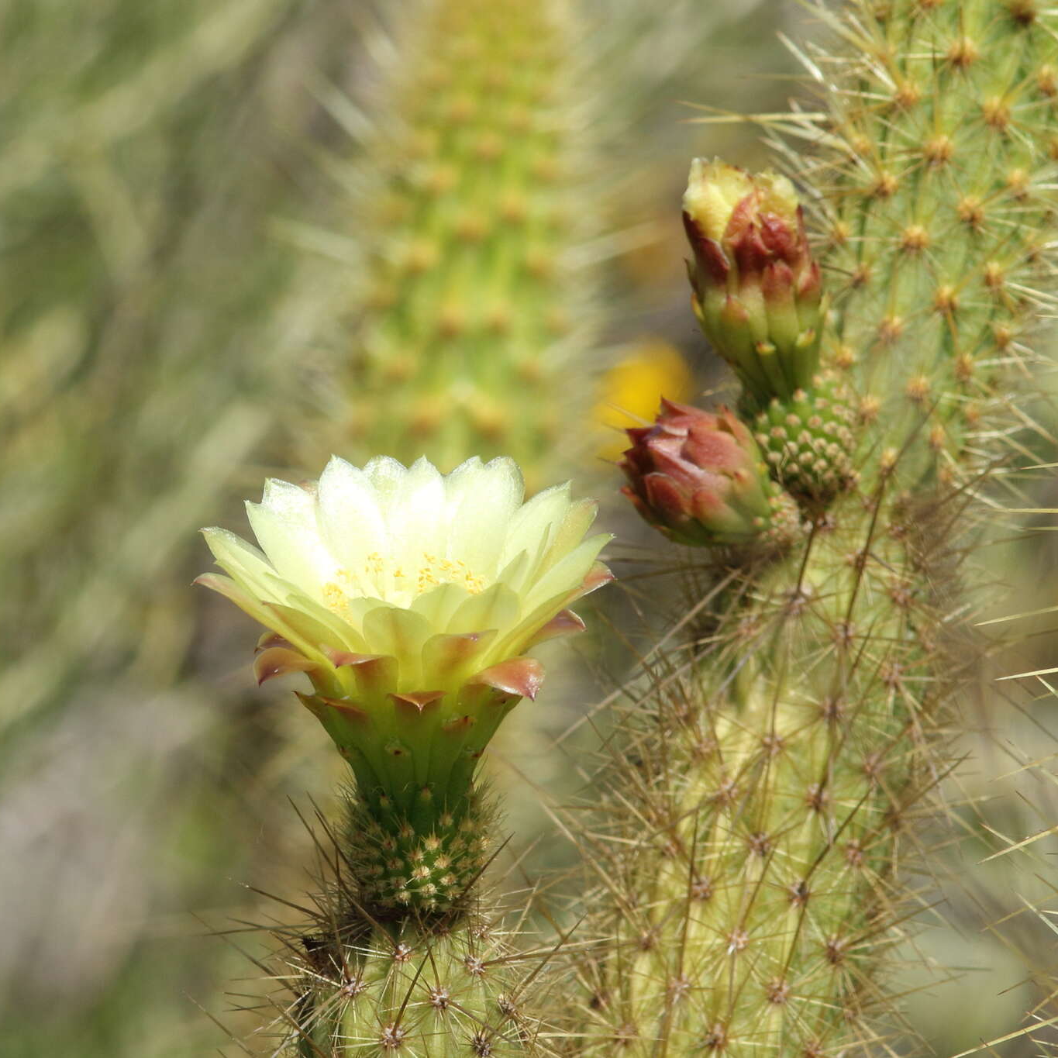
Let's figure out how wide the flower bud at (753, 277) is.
16 millimetres.
